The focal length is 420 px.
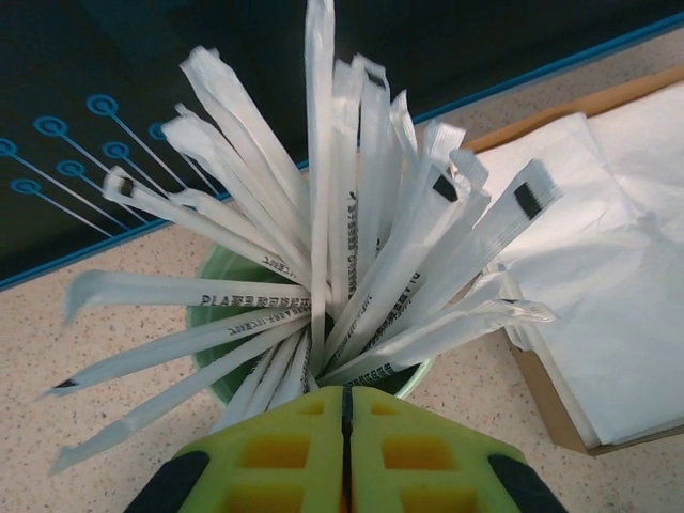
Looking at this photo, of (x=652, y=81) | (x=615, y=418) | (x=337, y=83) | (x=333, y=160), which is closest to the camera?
(x=337, y=83)

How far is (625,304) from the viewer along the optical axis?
25.5 cm

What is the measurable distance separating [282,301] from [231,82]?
108mm

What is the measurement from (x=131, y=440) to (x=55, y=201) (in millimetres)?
199

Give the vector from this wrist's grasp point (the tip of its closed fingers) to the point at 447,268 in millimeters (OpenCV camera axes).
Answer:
(33, -30, 42)

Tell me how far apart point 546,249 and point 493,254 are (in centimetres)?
17.6

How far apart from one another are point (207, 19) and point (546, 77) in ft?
0.962

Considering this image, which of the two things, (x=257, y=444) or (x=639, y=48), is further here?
(x=639, y=48)

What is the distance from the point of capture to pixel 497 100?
37.0 centimetres

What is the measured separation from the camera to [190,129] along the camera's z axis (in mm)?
142

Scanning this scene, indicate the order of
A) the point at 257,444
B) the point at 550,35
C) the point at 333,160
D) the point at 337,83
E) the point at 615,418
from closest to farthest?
the point at 257,444, the point at 337,83, the point at 333,160, the point at 615,418, the point at 550,35

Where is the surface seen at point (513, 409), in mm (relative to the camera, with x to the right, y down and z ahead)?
(119, 106, 285)

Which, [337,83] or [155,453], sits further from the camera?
[155,453]

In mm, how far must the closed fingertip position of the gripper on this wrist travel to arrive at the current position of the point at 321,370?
113

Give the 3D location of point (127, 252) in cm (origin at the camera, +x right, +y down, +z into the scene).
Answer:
(-19.4, -0.3, 37.4)

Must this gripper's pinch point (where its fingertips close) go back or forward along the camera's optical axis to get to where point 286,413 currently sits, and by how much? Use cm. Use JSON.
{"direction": "back", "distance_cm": 1.7}

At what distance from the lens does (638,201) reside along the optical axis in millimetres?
273

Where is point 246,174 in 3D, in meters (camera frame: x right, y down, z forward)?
(-0.036, -0.030, 0.156)

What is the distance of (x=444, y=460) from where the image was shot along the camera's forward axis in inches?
2.61

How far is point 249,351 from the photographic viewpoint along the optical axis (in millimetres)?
183

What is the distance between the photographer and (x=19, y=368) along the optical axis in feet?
1.162

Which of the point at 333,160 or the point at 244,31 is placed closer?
the point at 333,160

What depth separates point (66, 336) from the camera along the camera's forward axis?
357mm

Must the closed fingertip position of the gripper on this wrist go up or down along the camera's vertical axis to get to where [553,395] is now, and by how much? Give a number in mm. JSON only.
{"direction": "down", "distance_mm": 49}

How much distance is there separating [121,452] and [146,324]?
99mm

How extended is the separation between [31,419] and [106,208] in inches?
7.21

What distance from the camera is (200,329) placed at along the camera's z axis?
0.173 meters
